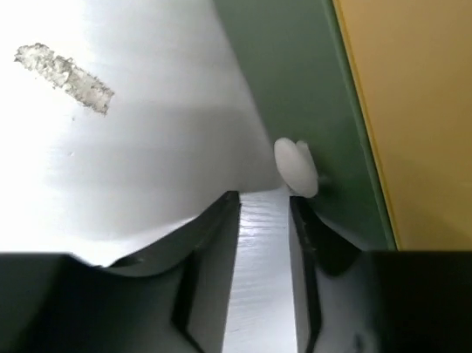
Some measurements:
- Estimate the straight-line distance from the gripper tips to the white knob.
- 4.6 cm
